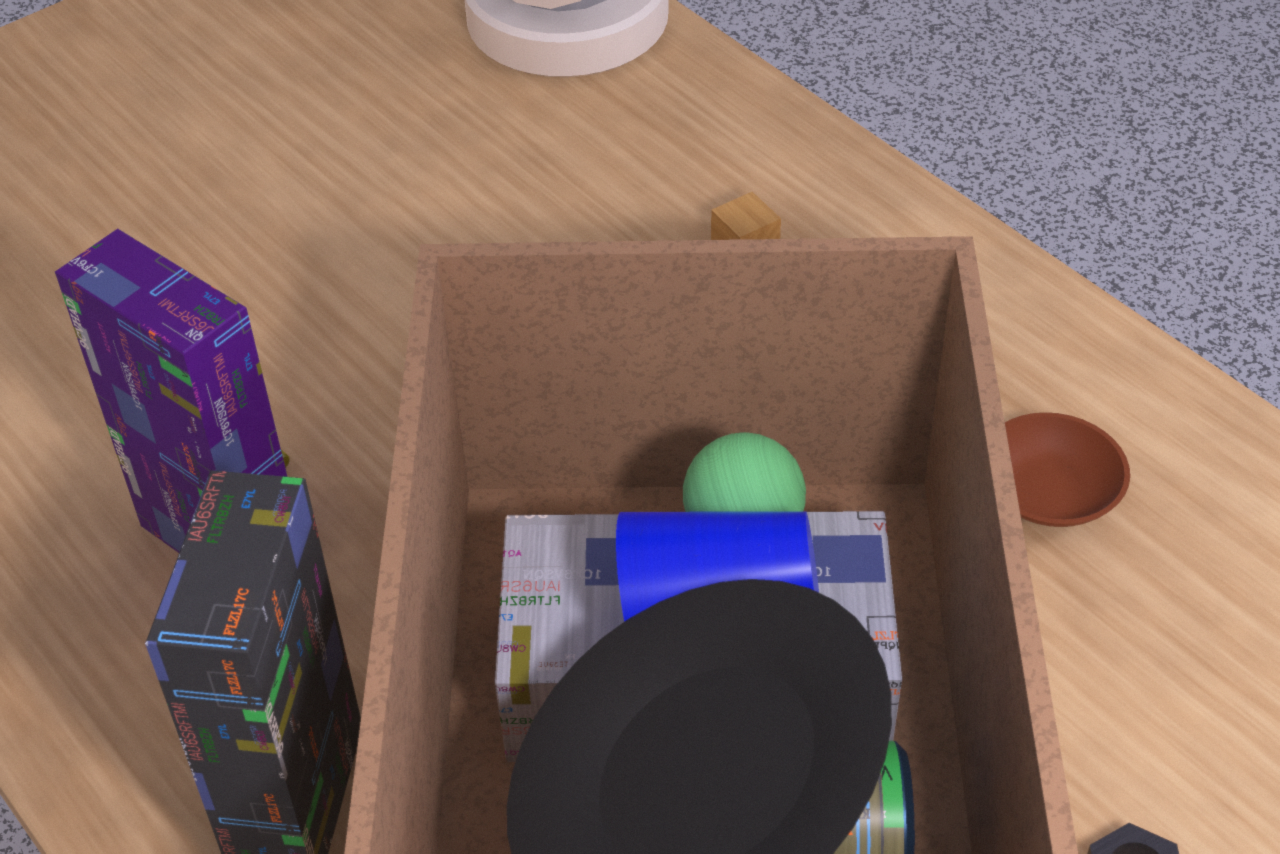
the spot at pixel (926, 290) z distance from camera	904 mm.
the box at (258, 667) camera distance	737 mm.
the plate at (709, 731) depth from viewpoint	757 mm.
the ball at (744, 477) range from camera	850 mm.
the spot at pixel (149, 274) camera range	865 mm.
distance camera to the spot at pixel (642, 586)	803 mm.
far object the spot at pixel (433, 57) vs the spot at pixel (214, 787)	The spot at pixel (433, 57).
the spot at pixel (629, 534) range from camera	814 mm.
